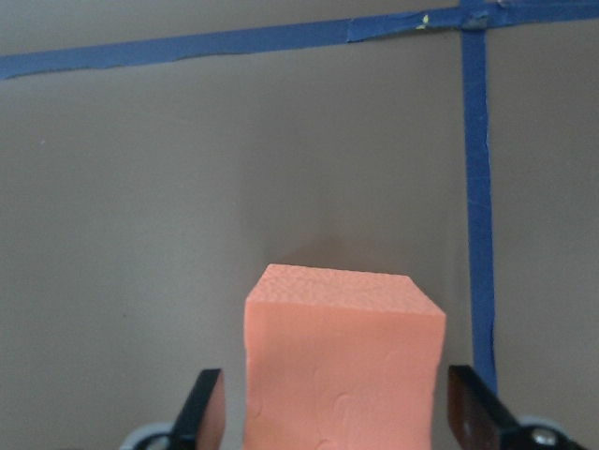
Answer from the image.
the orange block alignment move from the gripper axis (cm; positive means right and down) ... 0.1, -2.7
